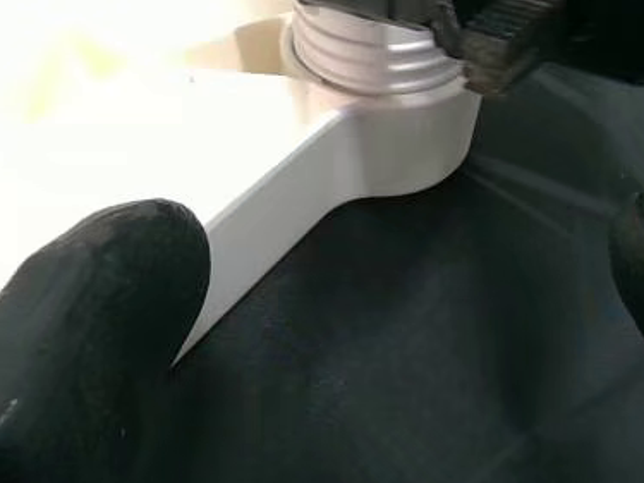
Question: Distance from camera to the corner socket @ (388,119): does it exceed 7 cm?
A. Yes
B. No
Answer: A

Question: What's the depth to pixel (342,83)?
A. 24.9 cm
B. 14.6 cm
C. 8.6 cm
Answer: B

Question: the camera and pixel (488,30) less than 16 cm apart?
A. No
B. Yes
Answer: B

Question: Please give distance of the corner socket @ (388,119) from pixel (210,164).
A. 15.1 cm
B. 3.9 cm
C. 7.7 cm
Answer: B

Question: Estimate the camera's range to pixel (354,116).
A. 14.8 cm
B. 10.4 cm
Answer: A

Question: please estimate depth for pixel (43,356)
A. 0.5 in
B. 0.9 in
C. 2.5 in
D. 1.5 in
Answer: C

